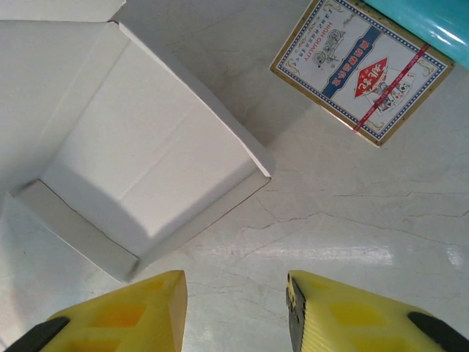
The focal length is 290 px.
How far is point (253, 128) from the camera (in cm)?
22.4
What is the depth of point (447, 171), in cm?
18.5
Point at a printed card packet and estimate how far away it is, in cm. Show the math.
Pixel: (363, 66)
Edges: (297, 22), (418, 105)
Span in the image = √((418 - 297)² + (105 - 22)²) = 147 px
True span ≈ 8.7 cm
Distance from the camera = focal length × true span / span in the image = 290 × 8.7 / 147 = 17.2 cm
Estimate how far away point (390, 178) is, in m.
0.199
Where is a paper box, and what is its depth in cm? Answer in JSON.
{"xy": [147, 154], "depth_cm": 26.5}
